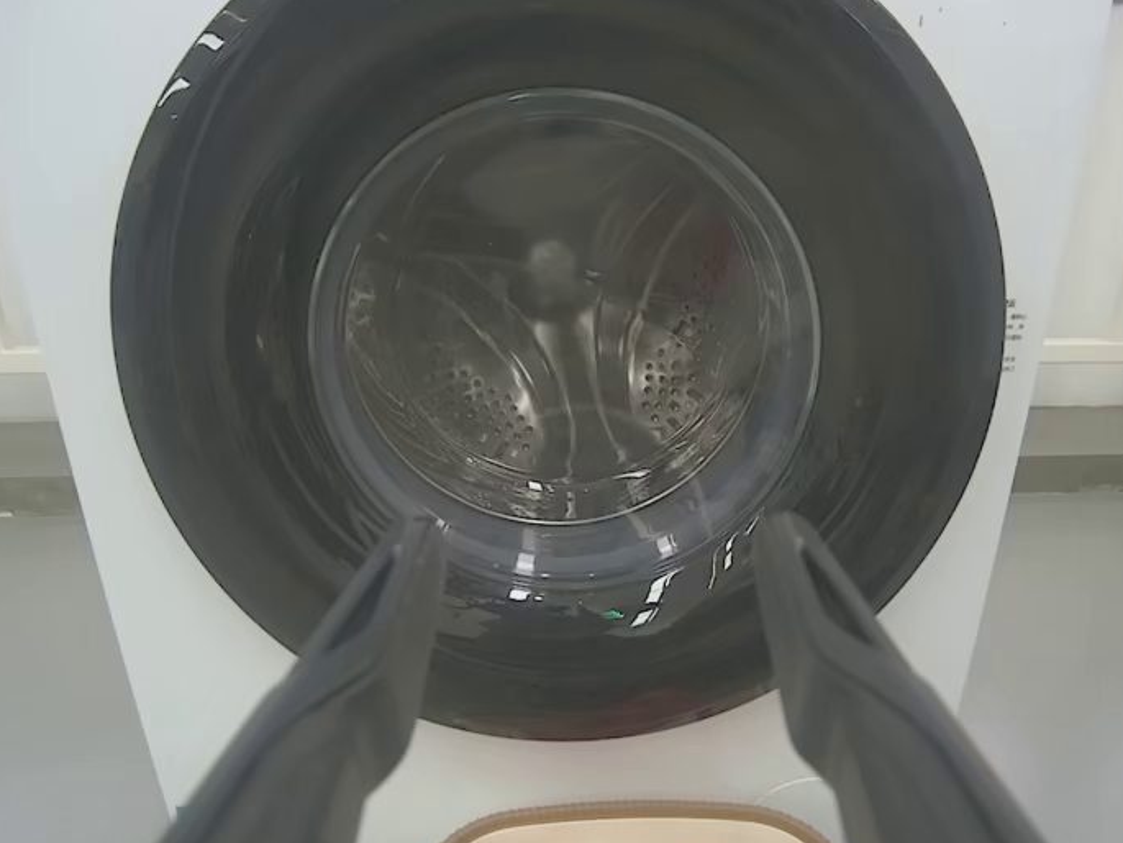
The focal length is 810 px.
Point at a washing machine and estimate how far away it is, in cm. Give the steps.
Pixel: (535, 145)
Opposite edges: (48, 369), (1030, 369)
Size in the image = 1030 − 48 = 982 px
Physical size ≈ 58.0 cm
Depth = focal length × physical size / size in the image = 810 × 58.0 / 982 = 47.8 cm
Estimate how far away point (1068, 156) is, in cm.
45.1
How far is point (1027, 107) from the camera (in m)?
0.441
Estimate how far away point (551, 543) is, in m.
0.544
